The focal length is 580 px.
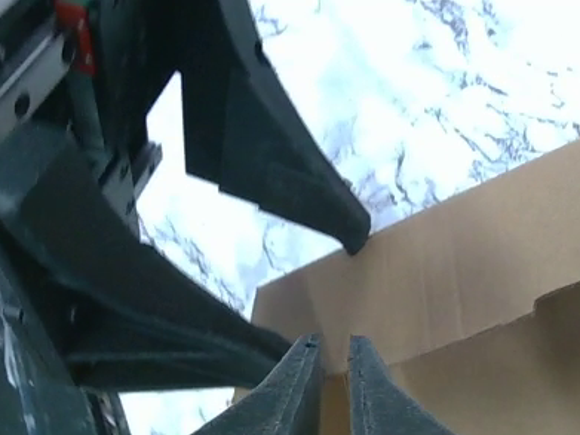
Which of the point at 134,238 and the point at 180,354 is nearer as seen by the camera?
the point at 134,238

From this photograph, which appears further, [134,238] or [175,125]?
[175,125]

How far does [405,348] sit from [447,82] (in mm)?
169

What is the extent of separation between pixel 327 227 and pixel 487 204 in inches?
2.56

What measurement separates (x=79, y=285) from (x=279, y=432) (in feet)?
0.226

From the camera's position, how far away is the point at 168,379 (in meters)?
0.190

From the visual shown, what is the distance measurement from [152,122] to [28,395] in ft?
0.736

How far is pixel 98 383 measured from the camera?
0.188m

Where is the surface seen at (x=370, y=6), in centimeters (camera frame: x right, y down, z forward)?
(4.7, -12.1, 34.4)

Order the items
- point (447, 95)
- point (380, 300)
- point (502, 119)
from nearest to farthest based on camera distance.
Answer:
point (380, 300)
point (502, 119)
point (447, 95)

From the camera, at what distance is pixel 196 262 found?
1.238ft

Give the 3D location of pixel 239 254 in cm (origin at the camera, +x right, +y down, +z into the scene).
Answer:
(-3.0, 2.3, 35.8)

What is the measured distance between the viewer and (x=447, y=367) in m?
0.261

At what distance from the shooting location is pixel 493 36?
291 mm

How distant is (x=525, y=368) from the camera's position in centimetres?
23.9

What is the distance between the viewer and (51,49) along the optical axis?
0.145m

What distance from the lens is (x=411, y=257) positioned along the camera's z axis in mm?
208

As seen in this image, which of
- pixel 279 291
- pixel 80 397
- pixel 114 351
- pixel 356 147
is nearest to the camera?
pixel 114 351

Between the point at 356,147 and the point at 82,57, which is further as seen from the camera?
the point at 356,147

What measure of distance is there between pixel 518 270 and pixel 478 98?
0.141m

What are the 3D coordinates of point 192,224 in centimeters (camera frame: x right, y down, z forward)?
(-6.3, 0.6, 38.8)

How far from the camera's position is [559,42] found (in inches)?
10.61

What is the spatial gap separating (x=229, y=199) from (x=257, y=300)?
0.128 m
